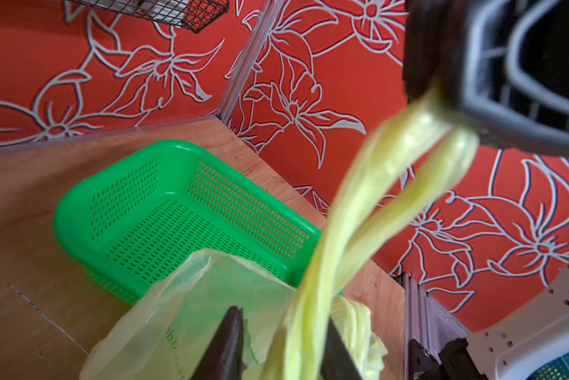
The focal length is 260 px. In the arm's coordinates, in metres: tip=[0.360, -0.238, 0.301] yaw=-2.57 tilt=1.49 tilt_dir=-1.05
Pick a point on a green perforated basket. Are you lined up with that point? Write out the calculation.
Green perforated basket: at (166, 204)
Where the gripper would land if lowered straight down: below the image
Error right in the image ≈ -0.082 m
Error up in the image ≈ 0.307 m
Image right, in the arm's axes = (cos(yaw), sin(yaw)) = (cos(-2.57), sin(-2.57)) = (-0.841, -0.541)
Image up, in the arm's axes = (-sin(yaw), cos(yaw)) = (0.541, -0.841)
Move = error right × image right + error up × image up = -0.082 × (-0.841, -0.541) + 0.307 × (0.541, -0.841) = (0.235, -0.214) m
Target = tip + move = (0.360, -0.238) + (0.235, -0.214) = (0.595, -0.452) m
Distance to move = √(0.235² + (-0.214)²) = 0.318 m
Lined up (within 0.02 m)? 0.318 ≥ 0.02, so no
